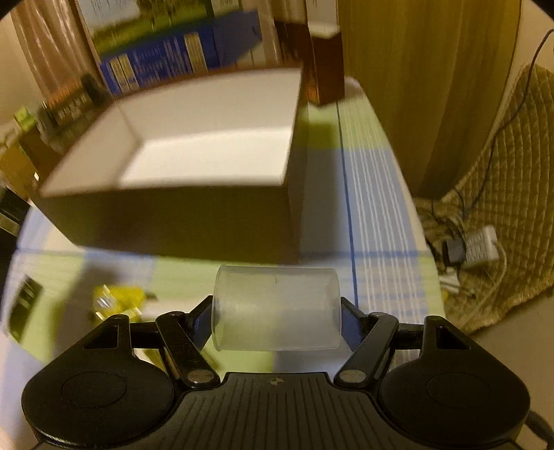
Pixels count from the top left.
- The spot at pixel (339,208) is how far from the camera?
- Around 29.5 centimeters.
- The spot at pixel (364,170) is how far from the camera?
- Around 32.7 centimeters.
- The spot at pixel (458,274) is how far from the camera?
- Around 54.5 centimeters.
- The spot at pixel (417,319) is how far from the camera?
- Around 21.2 centimeters.
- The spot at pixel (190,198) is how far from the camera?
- Around 18.7 centimeters.
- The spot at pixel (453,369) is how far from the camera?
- Around 5.0 centimeters.
